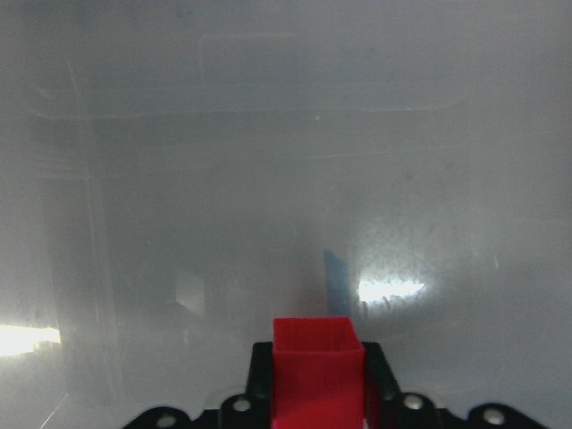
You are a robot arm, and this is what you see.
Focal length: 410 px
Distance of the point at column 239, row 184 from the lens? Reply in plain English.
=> 17.0 cm.
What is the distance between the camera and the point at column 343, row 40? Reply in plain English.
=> Close to 16.6 cm.
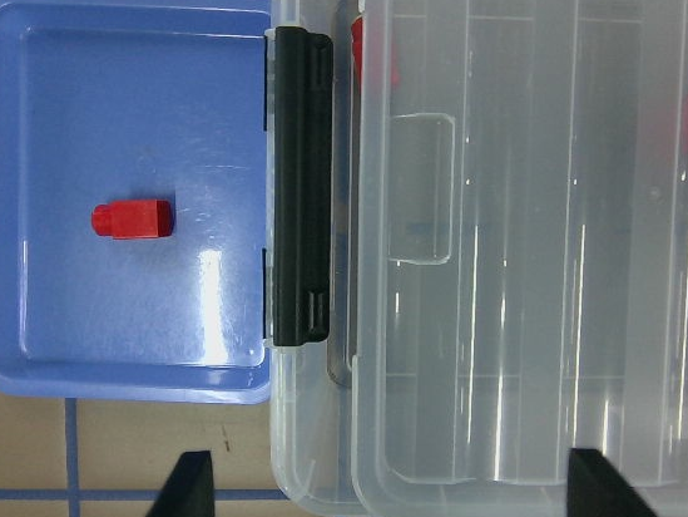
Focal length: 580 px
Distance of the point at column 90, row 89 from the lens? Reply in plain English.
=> 49.1 cm.
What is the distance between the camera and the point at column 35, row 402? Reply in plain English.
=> Close to 51.3 cm.
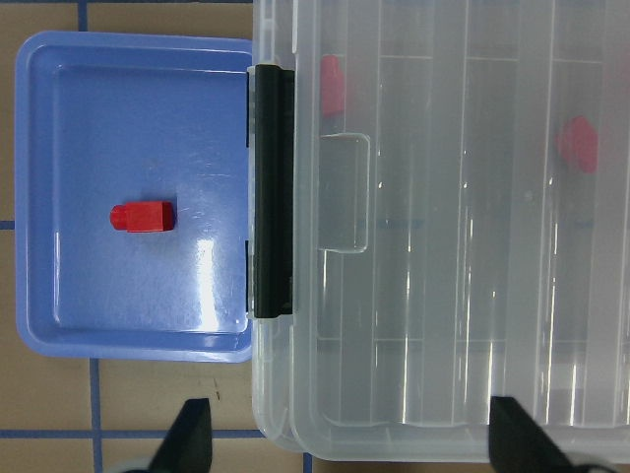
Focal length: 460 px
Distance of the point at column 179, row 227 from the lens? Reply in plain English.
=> 49.7 cm.
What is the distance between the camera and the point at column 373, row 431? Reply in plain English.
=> Close to 34.7 cm.
